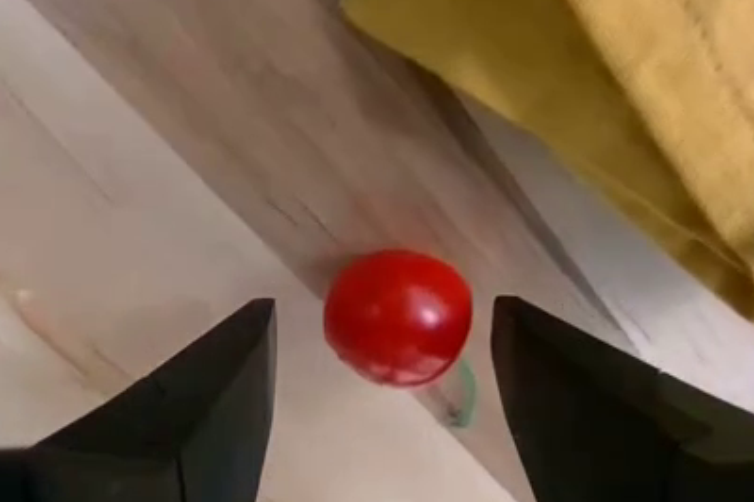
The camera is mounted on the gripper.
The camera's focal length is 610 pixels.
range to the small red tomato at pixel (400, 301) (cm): 10.1
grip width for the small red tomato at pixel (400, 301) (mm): 24
